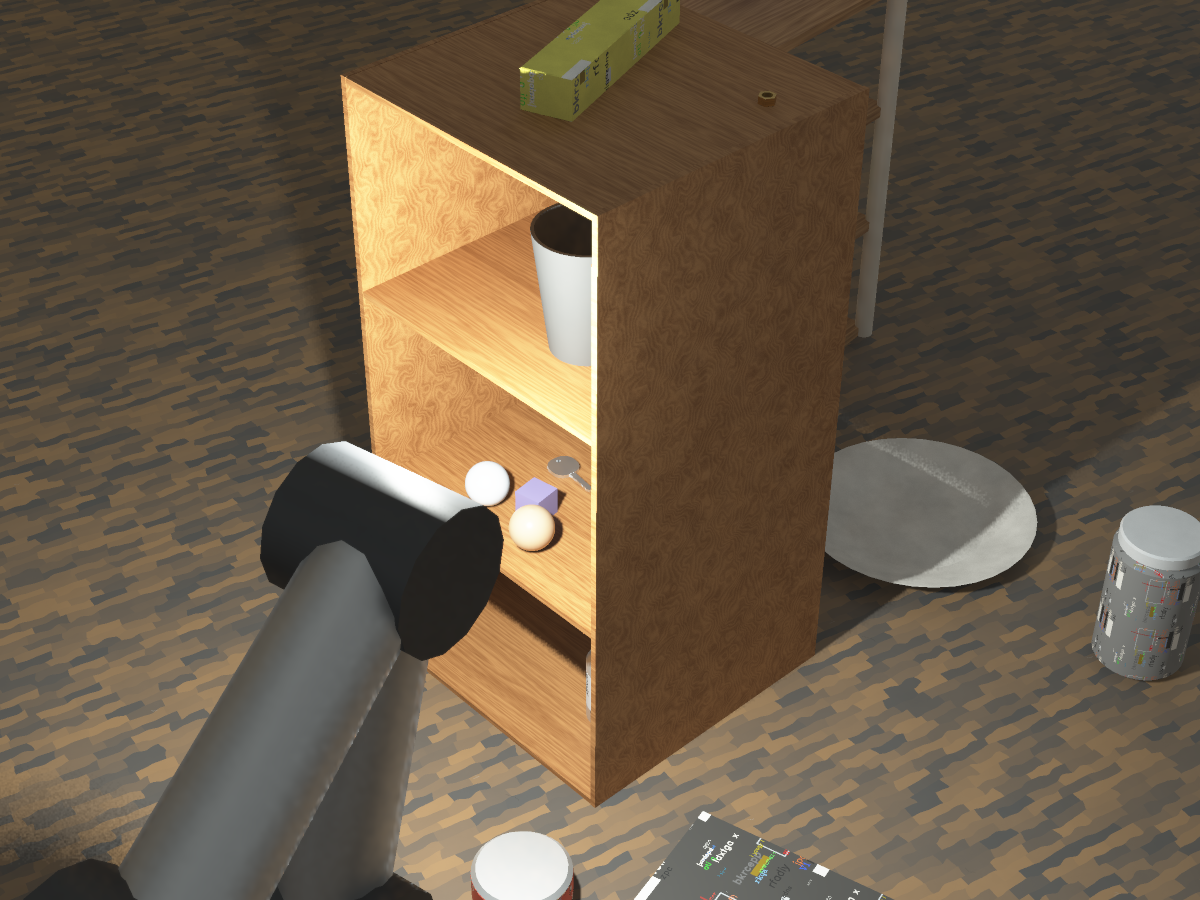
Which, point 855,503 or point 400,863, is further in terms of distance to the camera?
point 855,503

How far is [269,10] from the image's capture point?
3016mm

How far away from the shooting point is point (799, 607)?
1.808 m

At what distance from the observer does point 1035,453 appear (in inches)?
83.75

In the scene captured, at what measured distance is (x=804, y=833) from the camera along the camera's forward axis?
1694mm

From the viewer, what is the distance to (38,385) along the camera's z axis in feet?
7.285

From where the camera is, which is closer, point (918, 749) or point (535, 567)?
point (535, 567)

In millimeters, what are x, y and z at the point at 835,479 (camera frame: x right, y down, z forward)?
(249, 31, 2066)

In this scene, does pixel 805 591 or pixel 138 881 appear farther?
pixel 805 591

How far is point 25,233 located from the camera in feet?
8.154

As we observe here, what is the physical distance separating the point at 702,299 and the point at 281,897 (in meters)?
0.535

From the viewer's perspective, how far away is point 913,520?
79.86 inches

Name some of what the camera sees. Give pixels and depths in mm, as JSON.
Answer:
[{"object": "key", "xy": [567, 470], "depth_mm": 1763}, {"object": "nut", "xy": [767, 98], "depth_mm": 1482}]

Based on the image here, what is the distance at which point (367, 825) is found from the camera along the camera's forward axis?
4.388 ft

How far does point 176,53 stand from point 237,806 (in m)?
1.995

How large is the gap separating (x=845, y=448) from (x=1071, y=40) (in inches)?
44.95

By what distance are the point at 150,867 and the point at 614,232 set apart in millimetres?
547

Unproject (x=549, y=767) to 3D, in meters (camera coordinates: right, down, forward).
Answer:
(-0.045, 0.284, 1.748)
